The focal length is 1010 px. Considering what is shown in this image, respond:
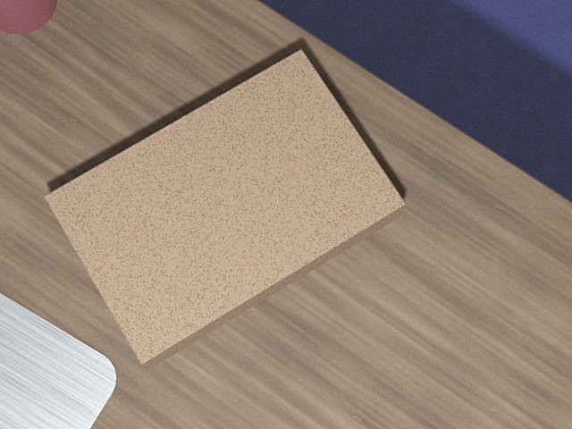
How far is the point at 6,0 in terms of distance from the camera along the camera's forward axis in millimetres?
584

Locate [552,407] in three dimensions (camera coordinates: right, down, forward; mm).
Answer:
(152, 110, 577)

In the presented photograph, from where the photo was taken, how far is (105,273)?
567 millimetres

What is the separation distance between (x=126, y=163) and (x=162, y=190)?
2.7 cm

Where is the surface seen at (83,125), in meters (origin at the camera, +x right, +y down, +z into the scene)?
(-0.124, -0.054, 0.621)

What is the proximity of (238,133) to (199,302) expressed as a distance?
0.101 meters

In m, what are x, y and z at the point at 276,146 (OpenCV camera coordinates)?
(-0.005, -0.040, 0.587)

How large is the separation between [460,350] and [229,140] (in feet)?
0.593

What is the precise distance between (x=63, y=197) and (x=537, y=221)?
0.279 m

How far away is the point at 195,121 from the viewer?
0.590 m

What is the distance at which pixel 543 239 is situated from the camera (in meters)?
0.603

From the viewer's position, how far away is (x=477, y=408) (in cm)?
57.7

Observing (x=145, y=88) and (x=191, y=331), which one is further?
(x=145, y=88)

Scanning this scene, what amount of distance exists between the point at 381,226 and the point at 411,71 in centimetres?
75.2

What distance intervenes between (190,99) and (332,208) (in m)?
0.119

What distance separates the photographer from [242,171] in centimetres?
58.3

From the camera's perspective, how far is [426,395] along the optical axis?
579 millimetres

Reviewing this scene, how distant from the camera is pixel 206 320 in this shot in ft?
1.838

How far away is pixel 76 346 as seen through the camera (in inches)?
23.06

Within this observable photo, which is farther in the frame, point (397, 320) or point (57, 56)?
point (57, 56)
